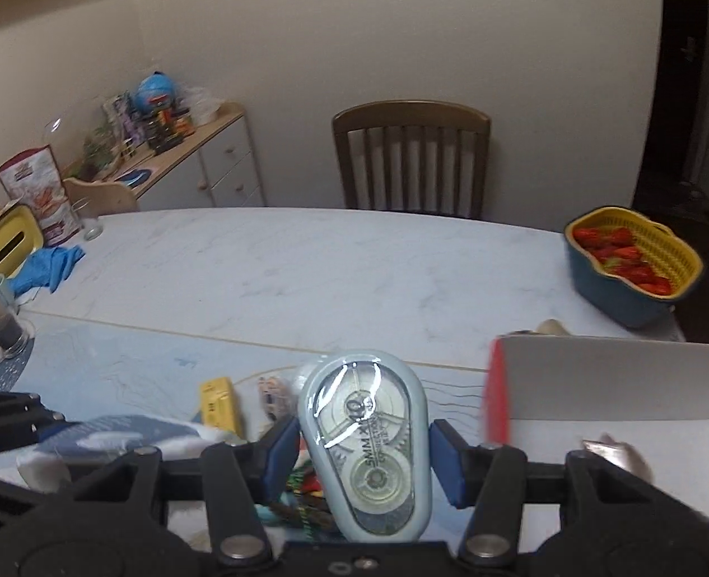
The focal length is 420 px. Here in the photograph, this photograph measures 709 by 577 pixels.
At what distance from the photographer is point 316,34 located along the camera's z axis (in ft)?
3.54

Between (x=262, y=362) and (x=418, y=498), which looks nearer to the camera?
(x=418, y=498)

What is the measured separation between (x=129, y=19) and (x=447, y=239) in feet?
4.32

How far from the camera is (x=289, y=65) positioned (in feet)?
3.78

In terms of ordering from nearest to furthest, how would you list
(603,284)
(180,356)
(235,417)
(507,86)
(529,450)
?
(529,450), (235,417), (603,284), (180,356), (507,86)

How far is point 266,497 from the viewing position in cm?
9.2

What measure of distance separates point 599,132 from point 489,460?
4.291 feet

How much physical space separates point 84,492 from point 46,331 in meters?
0.66

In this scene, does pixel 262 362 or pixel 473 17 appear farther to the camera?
pixel 473 17

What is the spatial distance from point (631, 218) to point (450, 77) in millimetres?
794

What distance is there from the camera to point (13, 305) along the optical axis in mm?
587

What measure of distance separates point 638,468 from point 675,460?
0.321 feet

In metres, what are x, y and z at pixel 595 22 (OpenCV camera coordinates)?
(0.657, -0.769, 0.851)

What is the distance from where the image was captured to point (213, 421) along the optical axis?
36.1cm

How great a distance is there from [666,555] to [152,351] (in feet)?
1.78

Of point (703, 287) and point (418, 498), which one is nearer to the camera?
point (418, 498)

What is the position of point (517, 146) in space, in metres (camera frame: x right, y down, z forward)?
(0.494, -0.447, 1.165)

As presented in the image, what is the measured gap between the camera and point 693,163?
212.2 centimetres

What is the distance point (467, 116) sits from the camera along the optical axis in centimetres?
106.0

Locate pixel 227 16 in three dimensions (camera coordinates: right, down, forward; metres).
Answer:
(-0.400, -0.862, 1.068)

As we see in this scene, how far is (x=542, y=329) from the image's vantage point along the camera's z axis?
43.0cm

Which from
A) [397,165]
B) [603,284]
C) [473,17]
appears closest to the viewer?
[603,284]

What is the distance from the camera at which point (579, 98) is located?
101.3 centimetres
